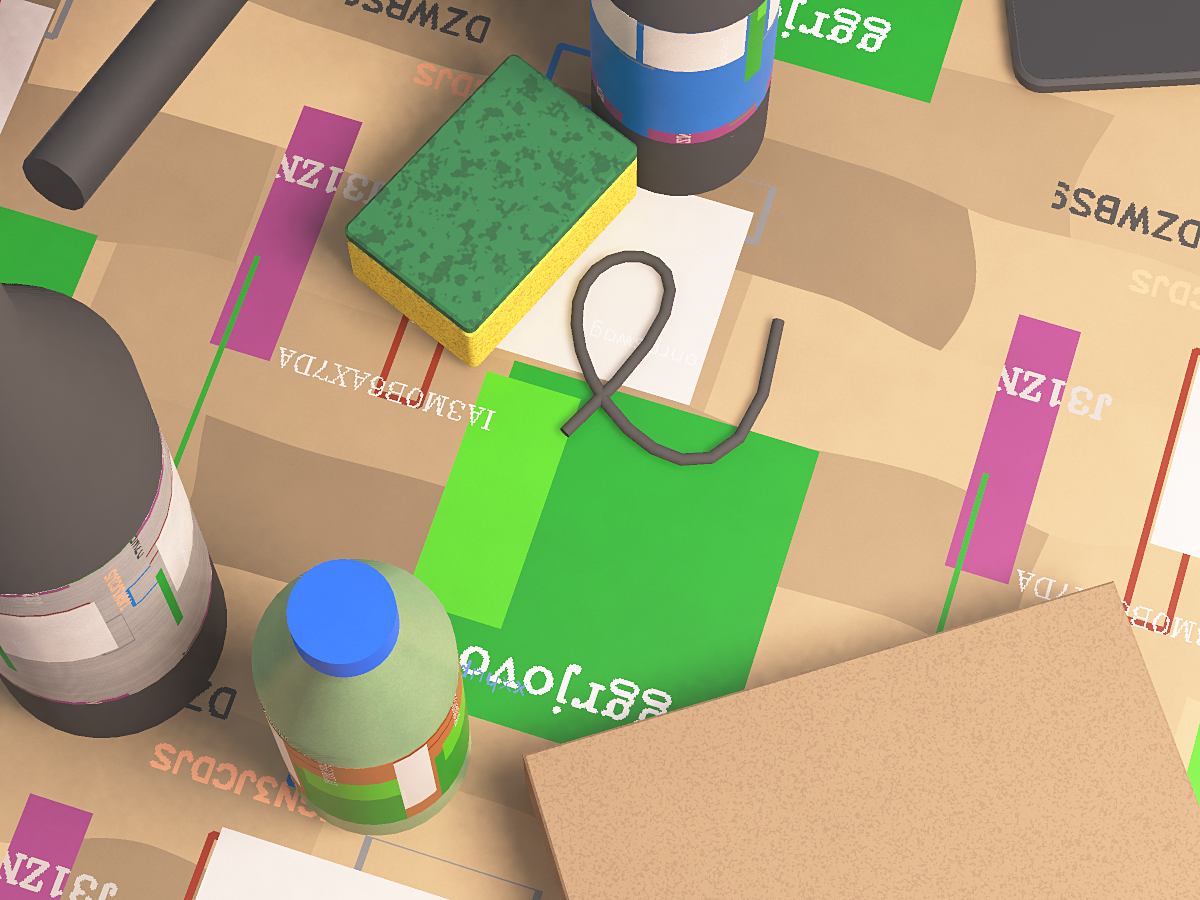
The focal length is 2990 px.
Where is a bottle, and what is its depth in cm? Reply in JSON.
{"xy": [364, 695], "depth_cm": 83.1}
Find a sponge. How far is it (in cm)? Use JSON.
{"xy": [492, 209], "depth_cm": 97.3}
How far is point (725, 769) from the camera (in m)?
0.909
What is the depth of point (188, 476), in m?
0.980
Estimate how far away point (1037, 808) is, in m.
0.904
